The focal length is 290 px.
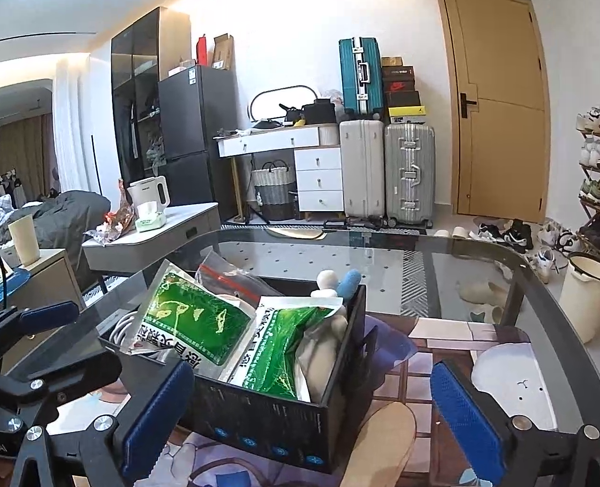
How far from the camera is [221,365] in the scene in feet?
0.521

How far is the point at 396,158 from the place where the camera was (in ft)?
5.930

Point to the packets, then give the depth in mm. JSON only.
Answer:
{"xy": [191, 318], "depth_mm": 166}

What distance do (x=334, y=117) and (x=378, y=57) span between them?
568 mm

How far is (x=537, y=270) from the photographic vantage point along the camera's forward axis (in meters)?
1.071

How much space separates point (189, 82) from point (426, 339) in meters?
2.557

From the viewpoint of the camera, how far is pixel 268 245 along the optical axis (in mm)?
600

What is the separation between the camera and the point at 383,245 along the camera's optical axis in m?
0.528

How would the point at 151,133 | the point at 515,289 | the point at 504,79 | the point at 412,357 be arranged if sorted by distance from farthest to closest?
the point at 151,133 > the point at 504,79 > the point at 515,289 > the point at 412,357

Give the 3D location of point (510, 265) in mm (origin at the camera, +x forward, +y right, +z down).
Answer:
(388, 349, 25)

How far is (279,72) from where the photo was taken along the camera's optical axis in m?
2.255

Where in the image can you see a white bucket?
(593, 290)

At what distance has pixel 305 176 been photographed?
82.99 inches

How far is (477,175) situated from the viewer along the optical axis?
205.0 cm

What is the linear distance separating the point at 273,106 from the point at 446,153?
1510 mm

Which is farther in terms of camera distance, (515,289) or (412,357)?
(515,289)

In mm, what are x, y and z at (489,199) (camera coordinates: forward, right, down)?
(2073, 1598, -434)

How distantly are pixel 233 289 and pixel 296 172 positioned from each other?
2122 mm

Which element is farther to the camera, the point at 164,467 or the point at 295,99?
the point at 295,99
